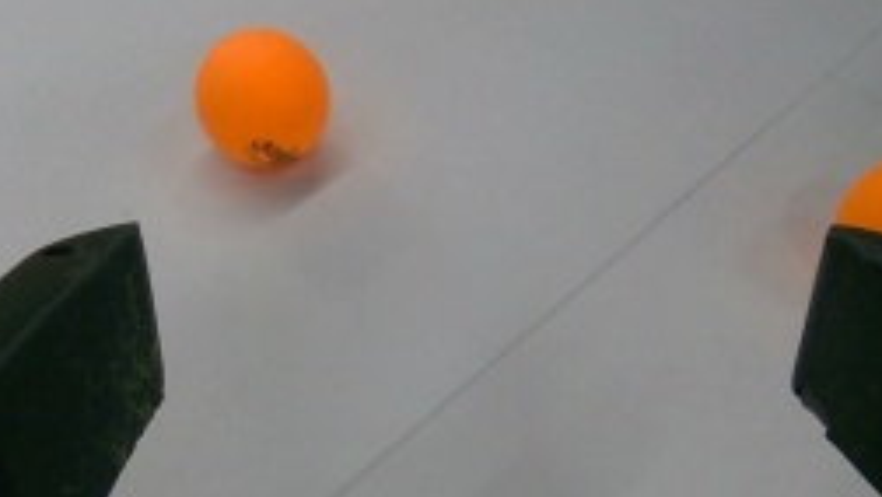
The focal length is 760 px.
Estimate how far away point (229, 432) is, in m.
0.187
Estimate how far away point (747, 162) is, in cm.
24.8
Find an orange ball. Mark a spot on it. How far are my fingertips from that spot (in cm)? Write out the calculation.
Where the fingertips would meet: at (463, 296), depth ≈ 10.8 cm
Orange ball: at (264, 96), depth ≈ 21.4 cm
Forward = object depth - fingertip depth = 21.4 - 10.8 = 10.6 cm
Right of the fingertips ≈ -5.1 cm
Down from the fingertips ≈ -6.1 cm
Distance = sqrt(forward^2 + right^2 + down^2) = sqrt(10.6^2 + (-5.1)^2 + (-6.1)^2) = 13.3 cm
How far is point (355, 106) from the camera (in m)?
0.257
